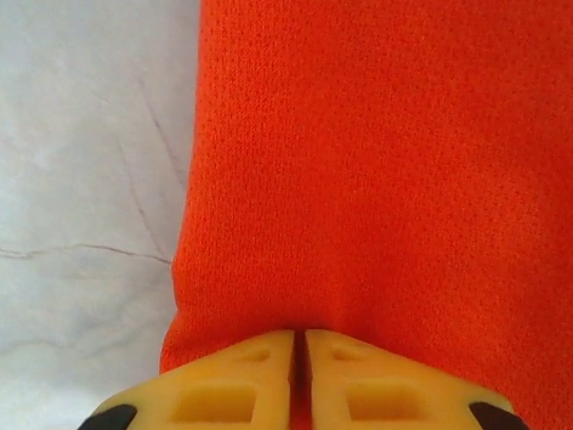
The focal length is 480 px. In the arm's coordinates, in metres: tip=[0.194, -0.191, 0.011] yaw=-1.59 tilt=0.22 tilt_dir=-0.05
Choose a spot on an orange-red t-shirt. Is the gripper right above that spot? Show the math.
Orange-red t-shirt: pixel (438, 125)
Spot straight below the gripper: (301, 355)
Gap right in the image: about 0.024 m
Gap up in the image: about 0.045 m
Image right, in the arm's axes = (cos(yaw), sin(yaw)) = (cos(-1.59), sin(-1.59)) = (-0.019, -1.000)
Image up, in the arm's axes = (-sin(yaw), cos(yaw)) = (1.000, -0.019)
Move = gap right * image right + gap up * image up = 0.024 * (-0.019, -1.000) + 0.045 * (1.000, -0.019) = (0.045, -0.025) m
Goal = tip + move = (0.194, -0.191) + (0.045, -0.025) = (0.239, -0.216) m
Distance to move = sqrt(0.045^2 + (-0.025)^2) = 0.051 m
Lined up (within 0.02 m)? 0.051 >= 0.02, so no
